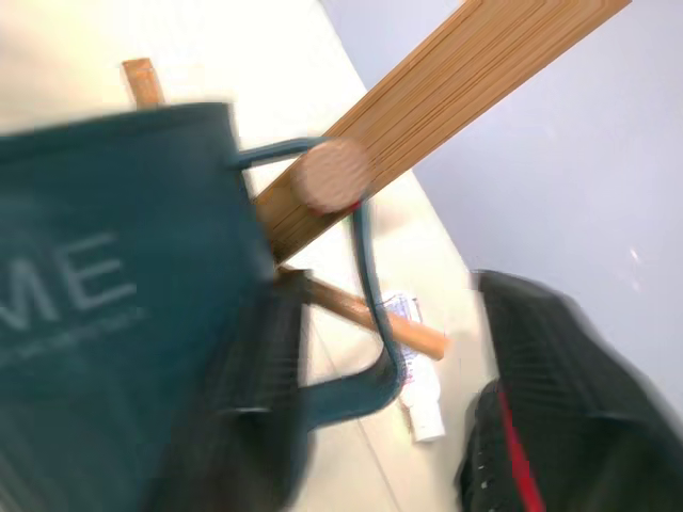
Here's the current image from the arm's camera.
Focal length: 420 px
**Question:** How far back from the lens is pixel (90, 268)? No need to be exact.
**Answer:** Approx. 7 centimetres.

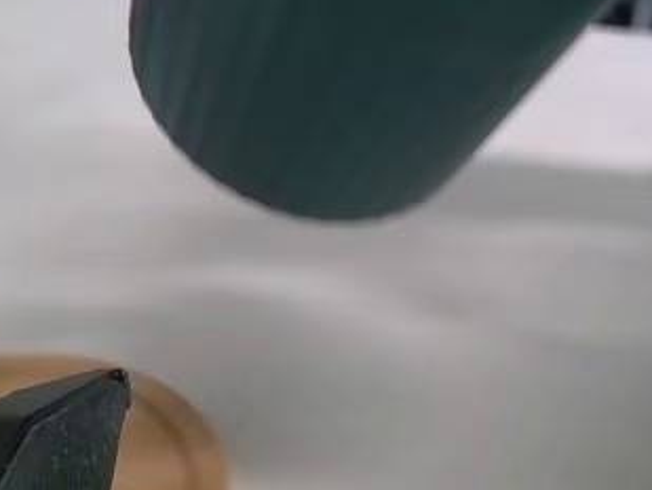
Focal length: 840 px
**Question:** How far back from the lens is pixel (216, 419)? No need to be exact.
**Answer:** Approx. 25 centimetres.

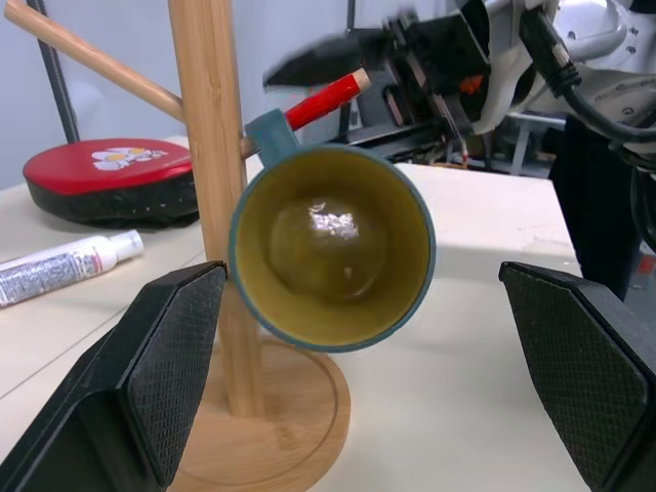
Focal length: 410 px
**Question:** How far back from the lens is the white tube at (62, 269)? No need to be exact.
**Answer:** Approx. 37 centimetres.

